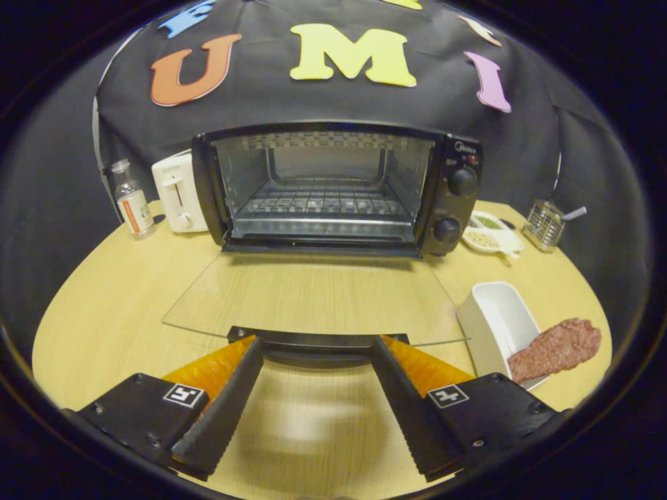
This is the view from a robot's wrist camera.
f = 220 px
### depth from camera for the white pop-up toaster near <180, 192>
Looks like 29.8 centimeters.

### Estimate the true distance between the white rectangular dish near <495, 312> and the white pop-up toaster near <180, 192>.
approx 50.5 centimeters

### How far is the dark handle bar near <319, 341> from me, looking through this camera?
The depth is 15.1 centimeters.

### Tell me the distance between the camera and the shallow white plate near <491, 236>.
35.8 centimeters or so.

